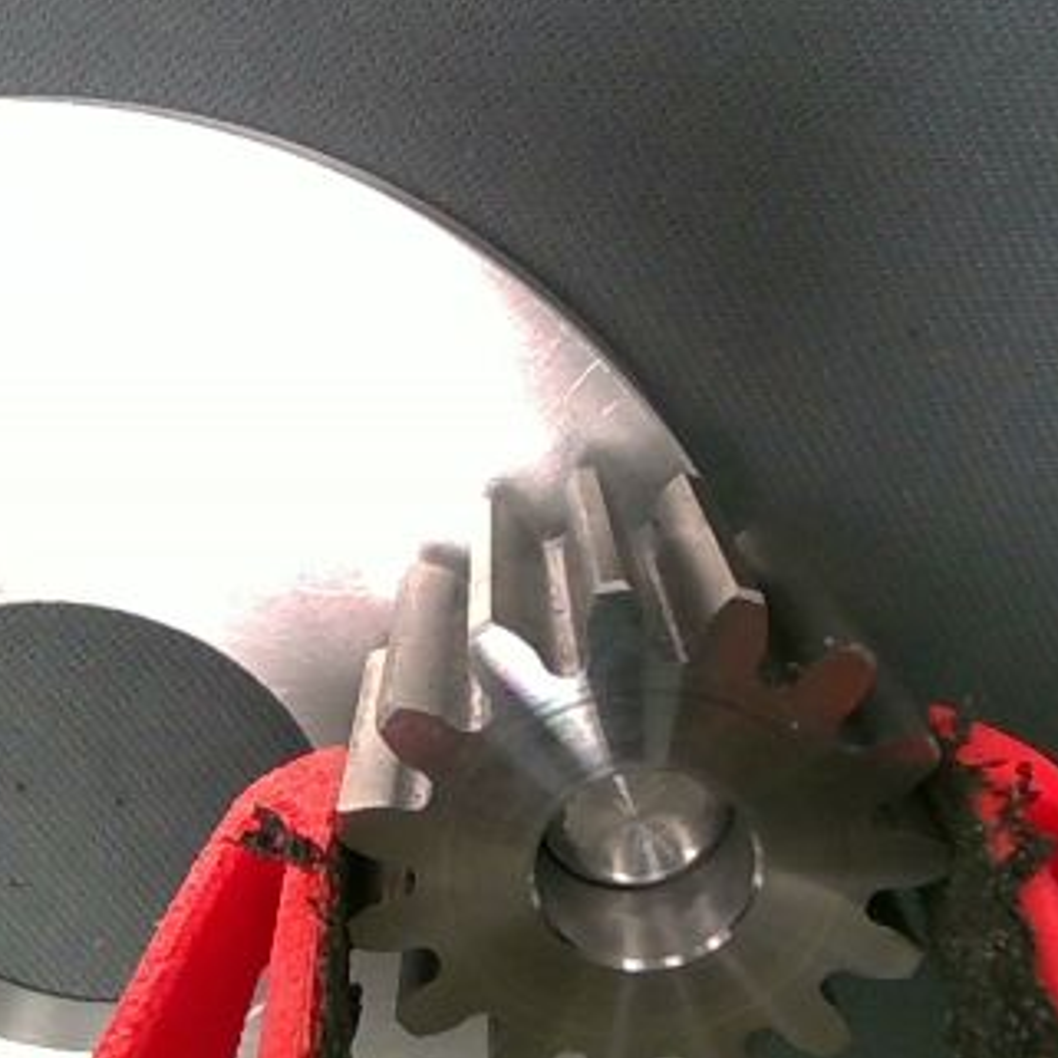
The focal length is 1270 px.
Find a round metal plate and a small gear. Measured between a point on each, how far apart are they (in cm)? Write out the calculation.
Round metal plate: at (41, 351), depth ≈ 10.7 cm
Small gear: at (627, 832), depth ≈ 8.9 cm
Gap across the image ≈ 6.0 cm
Depth gap = 10.7 − 8.9 = 1.8 cm
Distance = √(gap across the image² + depth gap²) = √(6.0² + 1.8²) = 6.3 cm
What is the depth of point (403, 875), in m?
0.085
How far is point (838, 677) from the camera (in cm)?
8.1
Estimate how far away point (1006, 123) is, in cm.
11.2
